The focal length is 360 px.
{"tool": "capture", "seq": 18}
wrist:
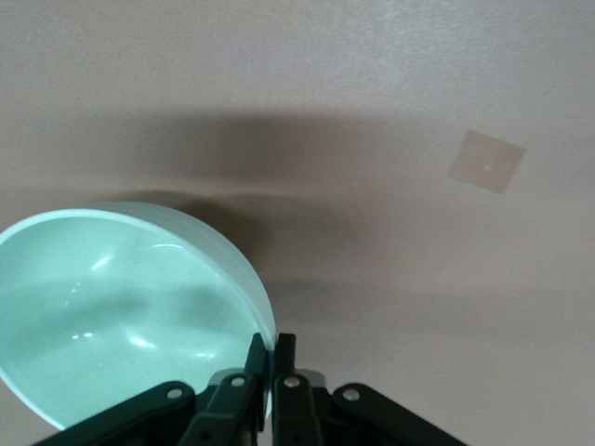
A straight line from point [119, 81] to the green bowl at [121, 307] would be 11.3 cm long.
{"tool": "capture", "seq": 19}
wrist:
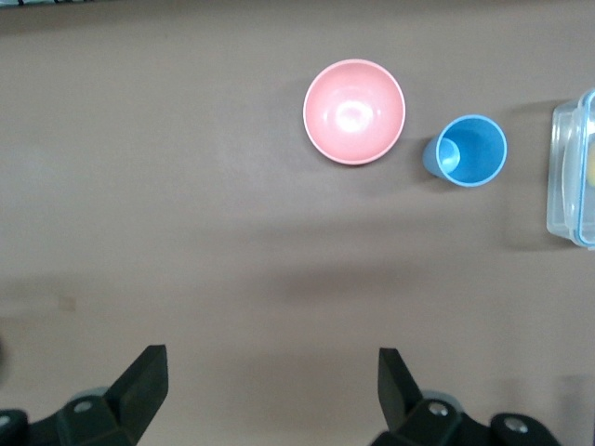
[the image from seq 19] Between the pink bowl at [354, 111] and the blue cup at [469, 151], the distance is 16.9 cm.
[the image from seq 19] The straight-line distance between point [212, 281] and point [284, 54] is 36.1 cm.
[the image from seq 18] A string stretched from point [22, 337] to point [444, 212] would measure 20.4 cm.
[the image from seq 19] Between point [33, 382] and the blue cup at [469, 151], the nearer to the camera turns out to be the blue cup at [469, 151].
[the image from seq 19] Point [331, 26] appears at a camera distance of 51.5 cm.
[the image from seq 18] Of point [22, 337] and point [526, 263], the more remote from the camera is point [526, 263].
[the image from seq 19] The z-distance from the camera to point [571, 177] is 47.5 cm.
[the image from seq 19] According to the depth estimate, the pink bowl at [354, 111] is 51.4 cm from the camera.
